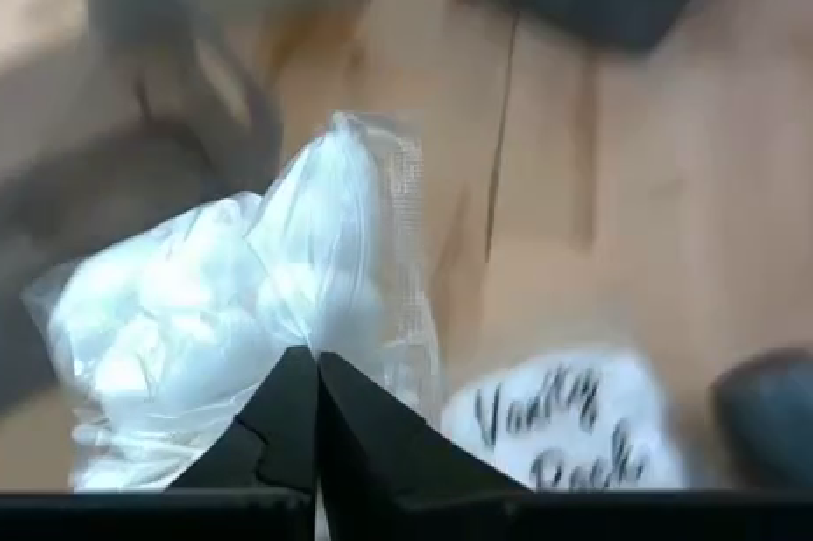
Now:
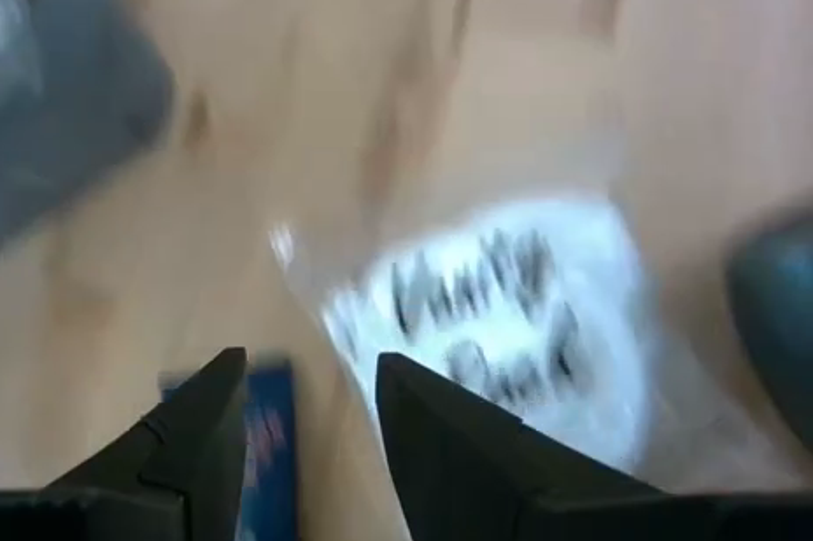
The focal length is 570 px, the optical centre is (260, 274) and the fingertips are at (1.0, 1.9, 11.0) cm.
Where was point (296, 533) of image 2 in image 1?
out of view
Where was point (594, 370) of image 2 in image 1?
[643, 472]
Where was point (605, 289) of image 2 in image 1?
[644, 413]
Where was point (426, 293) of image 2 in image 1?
[503, 413]
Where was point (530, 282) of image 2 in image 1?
[588, 406]
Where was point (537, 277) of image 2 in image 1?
[594, 402]
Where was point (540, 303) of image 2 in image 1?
[598, 422]
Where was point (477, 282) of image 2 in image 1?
[544, 405]
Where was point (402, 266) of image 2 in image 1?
[483, 393]
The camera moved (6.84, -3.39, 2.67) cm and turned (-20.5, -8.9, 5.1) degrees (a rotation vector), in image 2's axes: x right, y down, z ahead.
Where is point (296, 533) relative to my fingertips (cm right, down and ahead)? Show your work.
Same point in image 1: out of view, so can't triangulate
Depth by eye ≈ 16.3 cm
Right of the camera = (x - centre x) × depth / focal length = (296 - 260) × 16.3 / 570 = 1.0 cm
Down from the camera = (y - centre y) × depth / focal length = (533 - 274) × 16.3 / 570 = 7.4 cm
From the fingertips = (right, down, depth) - fingertips = (1.0, 7.4, 16.3) - (1.0, 1.9, 11.0) = (0.0, 5.5, 5.3) cm
Would the fingertips close on that exact spot? no
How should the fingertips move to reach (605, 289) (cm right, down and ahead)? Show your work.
Same point in image 1: (644, 413)
Lens distortion: small
With the camera's turn undone = (644, 413) rotated by (20.5, 8.9, -5.1) degrees = (786, 167)
Parallax in x = 786 - 605 = 181 px
Pixels from centre = 786 - 260 = 526 px
Depth = (focal length × move right - pixels from centre × move ahead) / parallax = (570 × 6.84 - 526 × 2.67) / 181 = (3898.8 - 1404.42) / 181 = 2494.38 / 181 = 13.8 cm
Right of the camera = (x - centre x) × depth / focal length = (605 - 260) × 13.8 / 570 = 8.4 cm
Down from the camera = (y - centre y) × depth / focal length = (289 - 274) × 13.8 / 570 = 0.4 cm
From the fingertips = (right, down, depth) - fingertips = (8.4, 0.4, 13.8) - (1.0, 1.9, 11.0) = (7.4, -1.5, 2.8) cm
Would the fingertips close on that exact spot? no
